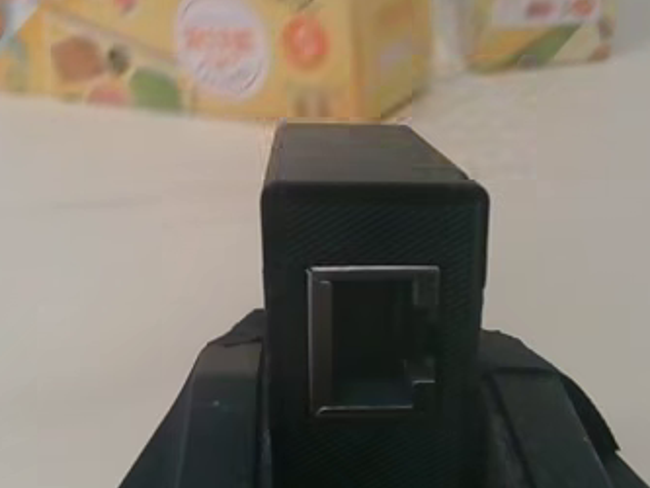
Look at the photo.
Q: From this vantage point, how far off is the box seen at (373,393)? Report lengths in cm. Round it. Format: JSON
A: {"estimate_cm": 7}
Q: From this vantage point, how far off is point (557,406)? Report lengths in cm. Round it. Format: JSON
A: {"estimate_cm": 7}
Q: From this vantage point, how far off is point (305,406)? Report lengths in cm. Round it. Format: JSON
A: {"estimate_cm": 7}
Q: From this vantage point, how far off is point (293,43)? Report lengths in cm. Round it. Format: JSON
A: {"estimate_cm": 28}
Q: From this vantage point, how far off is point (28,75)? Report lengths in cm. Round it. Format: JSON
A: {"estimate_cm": 36}
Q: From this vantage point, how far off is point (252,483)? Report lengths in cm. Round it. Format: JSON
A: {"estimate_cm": 6}
